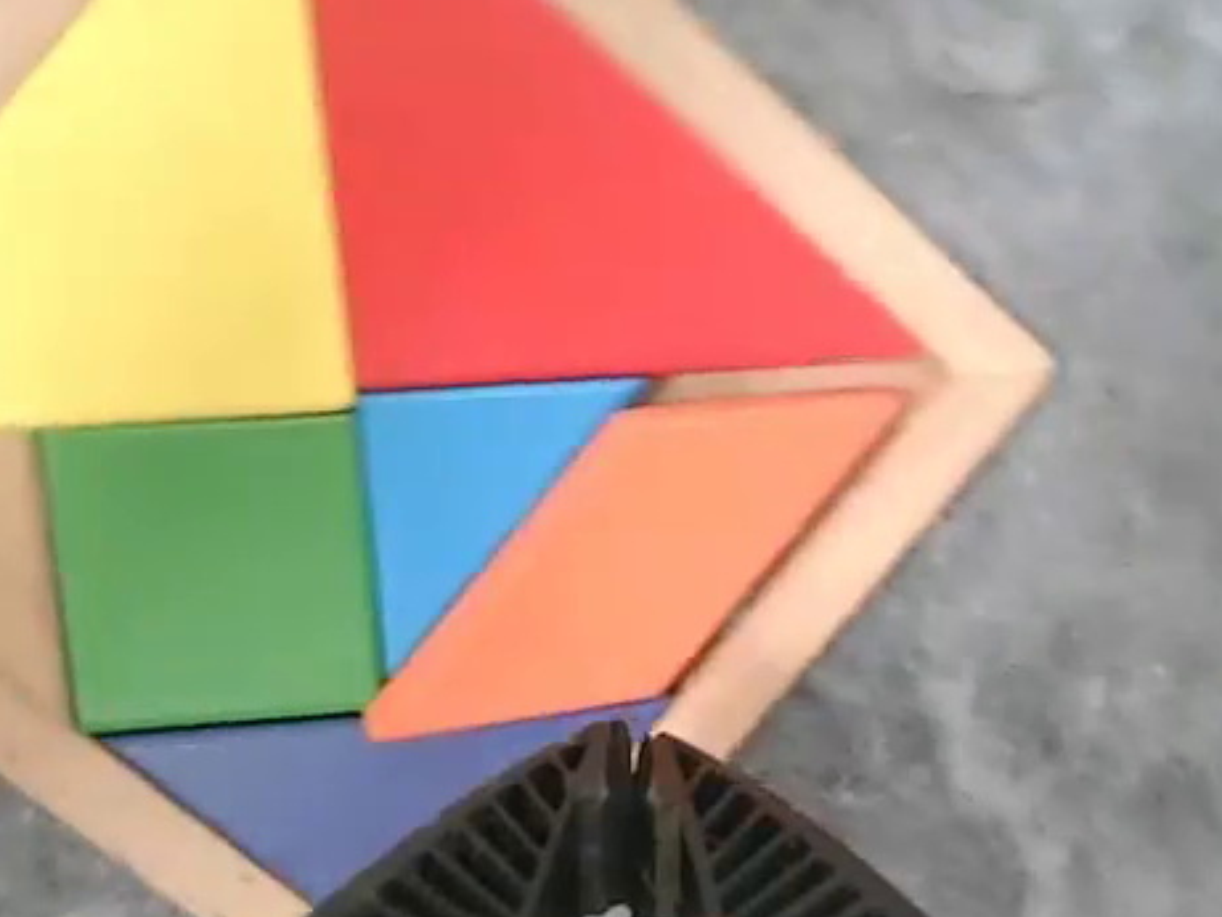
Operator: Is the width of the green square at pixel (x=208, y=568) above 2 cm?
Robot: Yep
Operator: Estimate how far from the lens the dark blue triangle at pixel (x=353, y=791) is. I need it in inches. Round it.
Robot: About 6 in.
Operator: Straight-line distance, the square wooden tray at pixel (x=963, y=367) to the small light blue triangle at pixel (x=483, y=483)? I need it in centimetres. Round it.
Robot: Roughly 6 cm in a straight line.
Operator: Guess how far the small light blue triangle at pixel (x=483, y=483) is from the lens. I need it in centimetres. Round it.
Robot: Depth: 14 cm.
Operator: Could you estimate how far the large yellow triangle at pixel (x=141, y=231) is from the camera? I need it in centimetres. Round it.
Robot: The large yellow triangle at pixel (x=141, y=231) sits about 14 cm away.
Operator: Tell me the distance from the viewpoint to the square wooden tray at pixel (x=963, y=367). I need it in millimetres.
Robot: Approximately 150 mm.
